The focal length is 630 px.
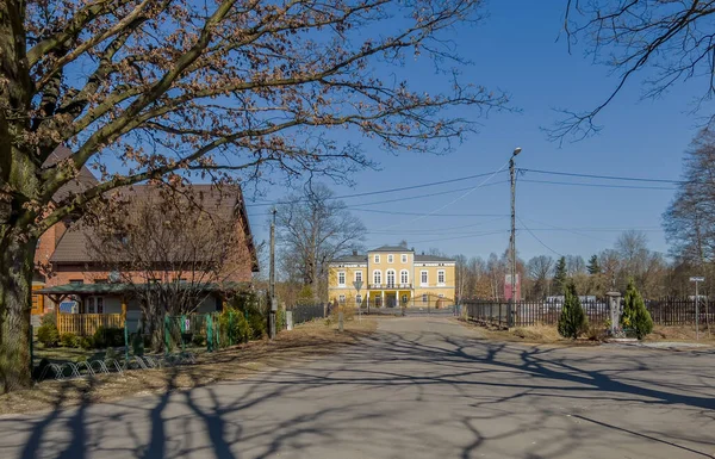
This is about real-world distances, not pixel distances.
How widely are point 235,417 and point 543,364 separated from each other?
9.15m

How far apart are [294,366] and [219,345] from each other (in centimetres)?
758

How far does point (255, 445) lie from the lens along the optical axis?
6.81m

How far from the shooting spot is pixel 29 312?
1166 centimetres

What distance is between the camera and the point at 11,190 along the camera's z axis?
10.2m

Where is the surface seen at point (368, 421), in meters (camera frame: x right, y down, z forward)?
(0.14, 2.44, 8.02)

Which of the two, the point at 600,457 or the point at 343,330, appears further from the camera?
the point at 343,330

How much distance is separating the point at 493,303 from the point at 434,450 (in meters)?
28.6

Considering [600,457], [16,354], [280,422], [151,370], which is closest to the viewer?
[600,457]

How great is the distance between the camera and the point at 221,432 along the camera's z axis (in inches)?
295

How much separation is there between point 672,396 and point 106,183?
33.8 ft

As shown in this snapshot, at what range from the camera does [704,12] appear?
6711 mm

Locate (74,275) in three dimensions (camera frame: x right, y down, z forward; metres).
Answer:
(-15.92, 2.61, 35.47)

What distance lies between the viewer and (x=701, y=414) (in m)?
8.51

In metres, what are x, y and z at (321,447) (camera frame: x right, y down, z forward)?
(-0.39, 2.32, 6.72)

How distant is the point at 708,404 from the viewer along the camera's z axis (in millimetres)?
9266

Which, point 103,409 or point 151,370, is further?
point 151,370

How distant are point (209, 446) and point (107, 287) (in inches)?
886

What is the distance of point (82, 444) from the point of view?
7.12 metres

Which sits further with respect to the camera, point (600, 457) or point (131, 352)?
point (131, 352)

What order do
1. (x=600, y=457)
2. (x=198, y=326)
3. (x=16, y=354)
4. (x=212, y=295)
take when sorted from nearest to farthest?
(x=600, y=457)
(x=16, y=354)
(x=198, y=326)
(x=212, y=295)

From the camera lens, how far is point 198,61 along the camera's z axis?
1134cm

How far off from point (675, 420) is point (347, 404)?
4.39 m
